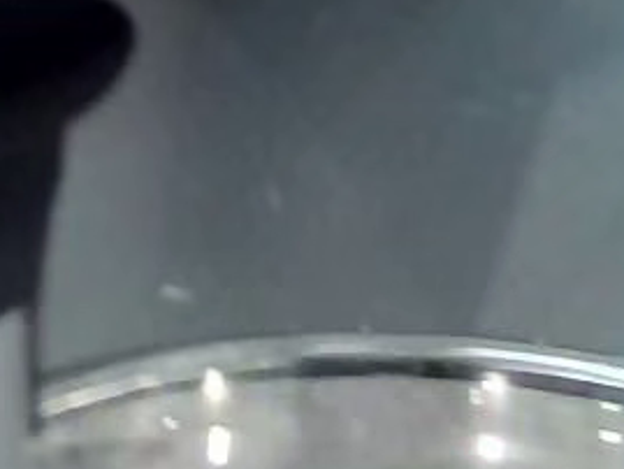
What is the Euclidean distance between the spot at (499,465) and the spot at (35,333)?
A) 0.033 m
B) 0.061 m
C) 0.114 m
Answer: C
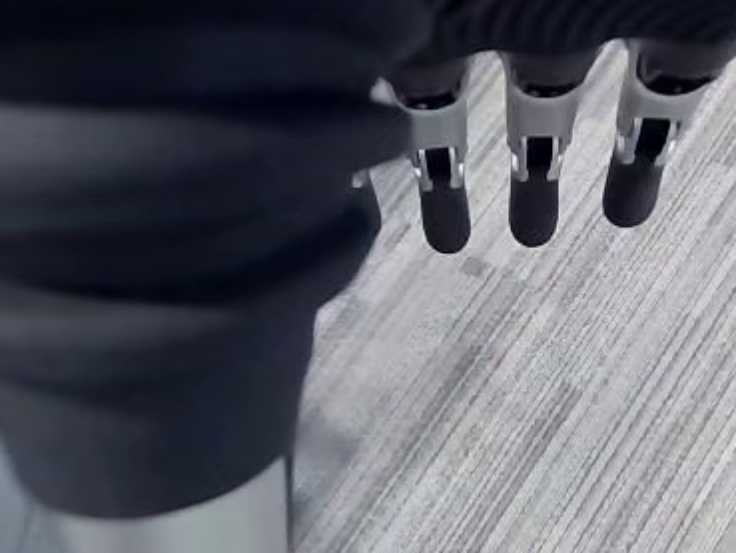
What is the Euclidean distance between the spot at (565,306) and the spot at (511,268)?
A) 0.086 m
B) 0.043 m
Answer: A
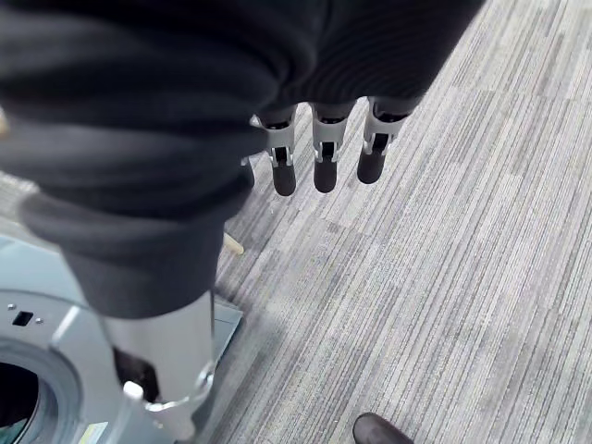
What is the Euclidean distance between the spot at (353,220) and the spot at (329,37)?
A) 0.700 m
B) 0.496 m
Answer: A
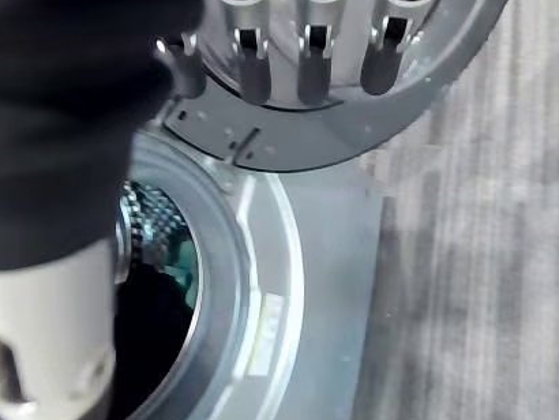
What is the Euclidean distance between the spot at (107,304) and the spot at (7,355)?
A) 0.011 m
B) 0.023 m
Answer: B
